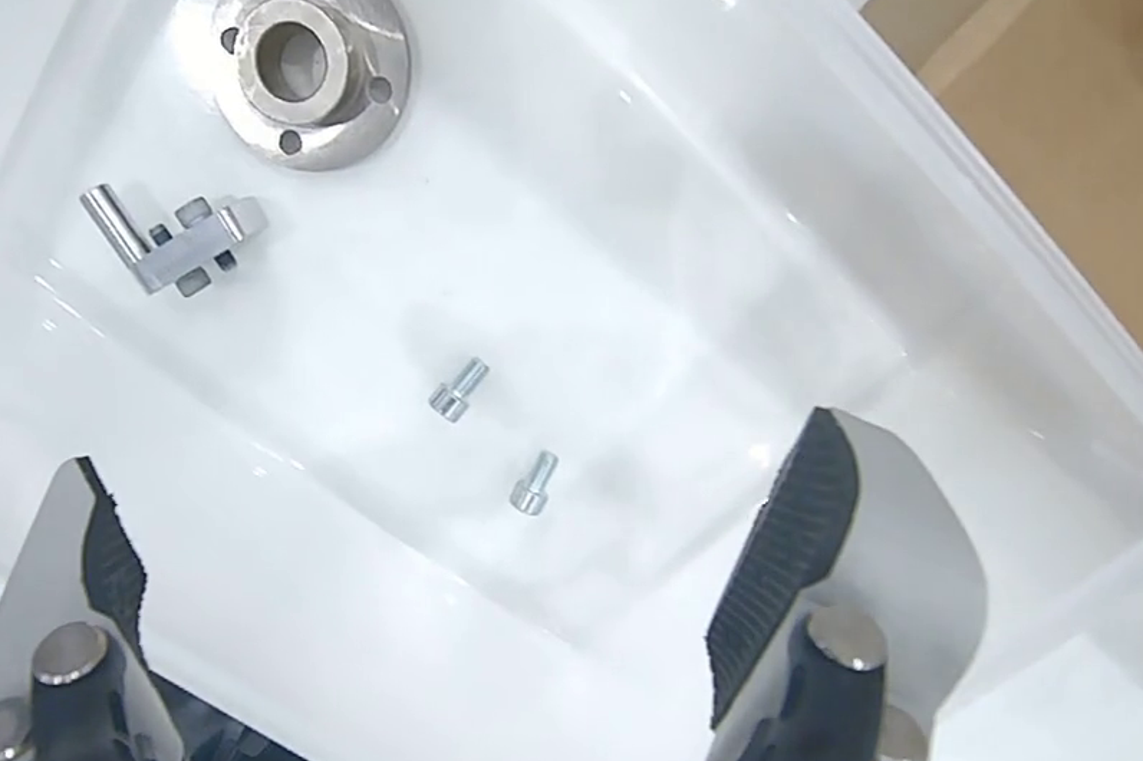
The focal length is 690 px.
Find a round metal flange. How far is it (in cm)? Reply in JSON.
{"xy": [312, 91], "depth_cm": 19.3}
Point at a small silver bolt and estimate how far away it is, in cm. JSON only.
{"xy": [529, 497], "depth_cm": 25.9}
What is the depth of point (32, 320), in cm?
23.6
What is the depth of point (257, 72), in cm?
18.7
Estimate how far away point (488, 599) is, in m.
0.28
